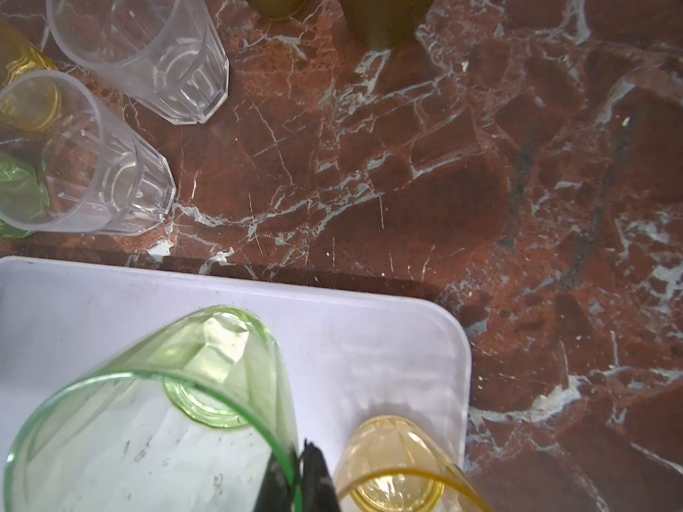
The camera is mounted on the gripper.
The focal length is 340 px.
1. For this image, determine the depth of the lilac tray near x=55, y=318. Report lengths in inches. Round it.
roughly 10 in
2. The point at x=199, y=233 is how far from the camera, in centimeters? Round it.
roughly 25 cm
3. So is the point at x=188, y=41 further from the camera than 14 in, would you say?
no
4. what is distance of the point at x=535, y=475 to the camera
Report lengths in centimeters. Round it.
roughly 23 cm
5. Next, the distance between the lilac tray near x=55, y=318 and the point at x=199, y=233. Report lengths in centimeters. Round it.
roughly 14 cm
